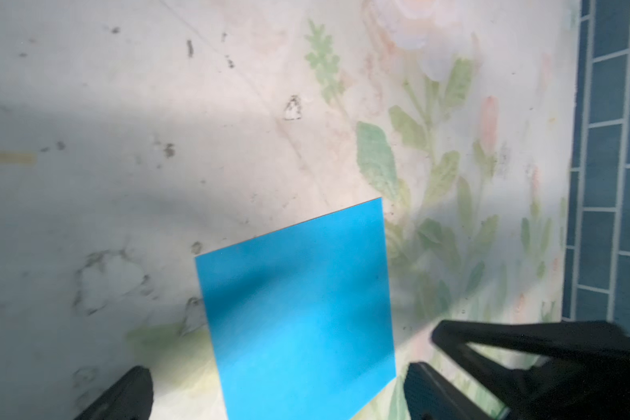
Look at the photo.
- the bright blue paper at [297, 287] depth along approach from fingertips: 4.4 centimetres
